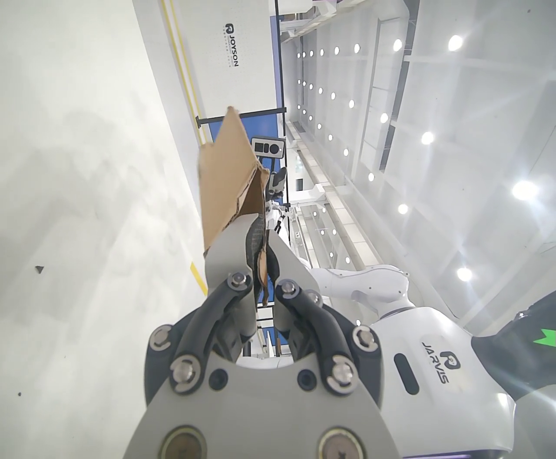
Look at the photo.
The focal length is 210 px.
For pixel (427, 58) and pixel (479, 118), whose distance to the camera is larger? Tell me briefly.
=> Looking at pixel (427, 58) and pixel (479, 118), the one further back is pixel (427, 58).
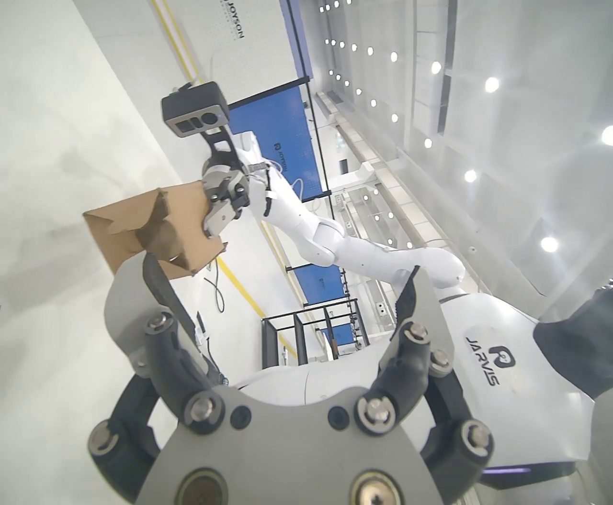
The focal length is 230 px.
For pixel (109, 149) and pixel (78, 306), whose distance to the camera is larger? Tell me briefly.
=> Looking at pixel (109, 149) and pixel (78, 306), the one further back is pixel (109, 149).
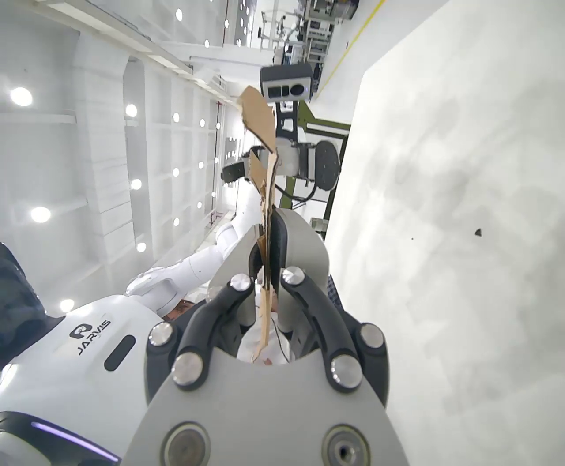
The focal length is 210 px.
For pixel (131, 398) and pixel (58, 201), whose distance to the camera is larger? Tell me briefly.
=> Looking at pixel (131, 398) and pixel (58, 201), the one further back is pixel (58, 201).
